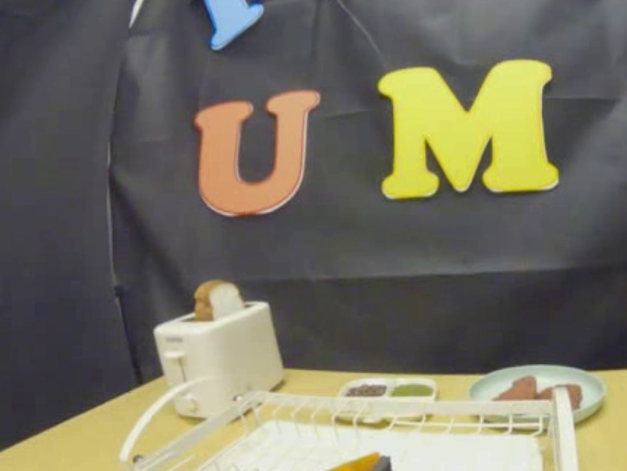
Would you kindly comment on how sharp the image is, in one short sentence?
The image is slightly soft and a little grainy, but the main objects are still clear.
Please report the distance between the lens and pixel (x=597, y=16).
Around 753mm
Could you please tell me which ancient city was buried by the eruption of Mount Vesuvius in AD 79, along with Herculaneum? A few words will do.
The Roman city of Pompeii
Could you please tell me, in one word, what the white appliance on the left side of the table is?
Toaster
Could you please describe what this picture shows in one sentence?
A light-coloured table holds a white toaster with bread in it, a white wire rack, a small divided dish and a pale plate of brown food-like items, in front of a black backdrop with large colourful letters.
Estimate the camera's range to the white toaster @ (x=219, y=351).
Around 675mm
What's the depth of pixel (x=424, y=467) in this frame?
Around 444mm
